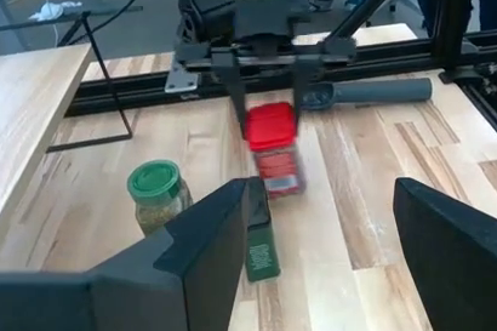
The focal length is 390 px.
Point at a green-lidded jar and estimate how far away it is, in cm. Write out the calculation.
Position in the image: (158, 188)
Edges: (135, 204), (182, 181)
Size in the image = √((182 - 135)² + (204 - 181)²) = 52 px
Real size ≈ 4.2 cm
Depth = focal length × real size / size in the image = 390 × 4.2 / 52 = 31.5 cm
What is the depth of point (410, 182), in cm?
10.2
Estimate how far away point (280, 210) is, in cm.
43.6
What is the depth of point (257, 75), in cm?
62.6
